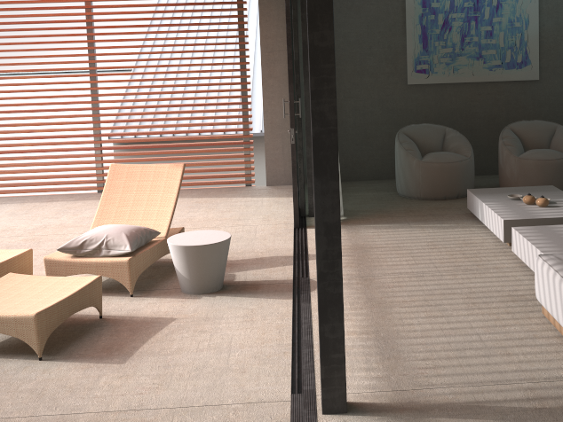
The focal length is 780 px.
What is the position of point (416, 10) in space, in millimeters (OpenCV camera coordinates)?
(1701, -2545, 9668)

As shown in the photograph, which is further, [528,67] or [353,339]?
[528,67]

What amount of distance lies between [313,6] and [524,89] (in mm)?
7067

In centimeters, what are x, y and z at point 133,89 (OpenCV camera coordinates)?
(-267, -220, 1431)

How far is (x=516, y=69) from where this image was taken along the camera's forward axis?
9806mm

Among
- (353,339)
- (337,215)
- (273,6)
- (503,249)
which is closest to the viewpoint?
(337,215)

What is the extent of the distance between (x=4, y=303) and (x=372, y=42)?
6113 millimetres

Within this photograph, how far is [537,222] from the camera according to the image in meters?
6.59

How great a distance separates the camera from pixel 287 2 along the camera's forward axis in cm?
729

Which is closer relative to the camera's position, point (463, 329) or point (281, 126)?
point (463, 329)

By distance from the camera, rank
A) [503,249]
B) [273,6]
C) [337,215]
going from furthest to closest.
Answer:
[273,6] > [503,249] > [337,215]

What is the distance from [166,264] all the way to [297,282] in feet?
4.39

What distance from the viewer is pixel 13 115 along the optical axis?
16946 mm

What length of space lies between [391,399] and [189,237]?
2.48 meters

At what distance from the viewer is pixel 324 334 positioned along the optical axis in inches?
152

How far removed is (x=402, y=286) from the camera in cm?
579

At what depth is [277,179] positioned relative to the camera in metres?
10.2

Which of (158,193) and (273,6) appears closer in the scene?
(158,193)

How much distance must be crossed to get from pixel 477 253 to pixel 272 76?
435 centimetres

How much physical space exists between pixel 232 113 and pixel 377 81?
4.11m

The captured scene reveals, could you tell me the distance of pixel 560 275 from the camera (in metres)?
4.55

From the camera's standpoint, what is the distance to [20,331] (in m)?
4.87

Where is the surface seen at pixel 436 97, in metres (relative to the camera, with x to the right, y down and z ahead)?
(2.00, -1.45, 9.93)
